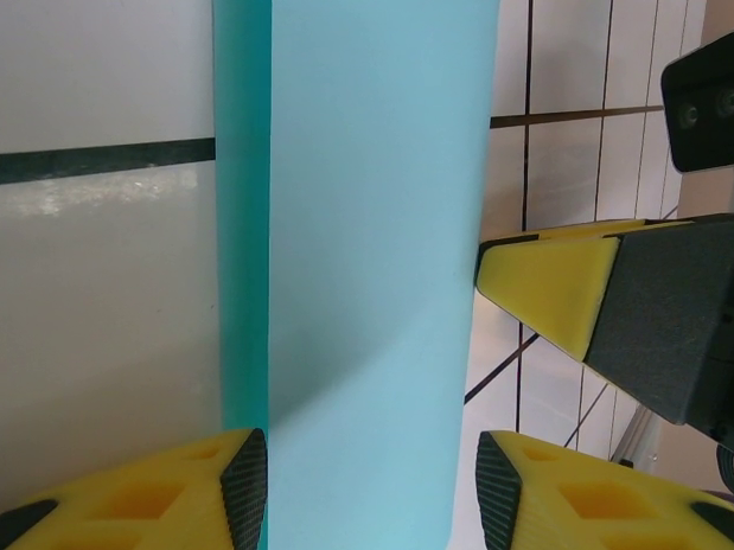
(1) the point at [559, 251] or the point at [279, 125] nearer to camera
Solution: point at [279, 125]
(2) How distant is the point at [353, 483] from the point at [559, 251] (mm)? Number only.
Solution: 86
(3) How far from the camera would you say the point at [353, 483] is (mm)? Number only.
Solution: 125
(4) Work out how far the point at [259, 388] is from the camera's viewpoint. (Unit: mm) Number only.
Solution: 97
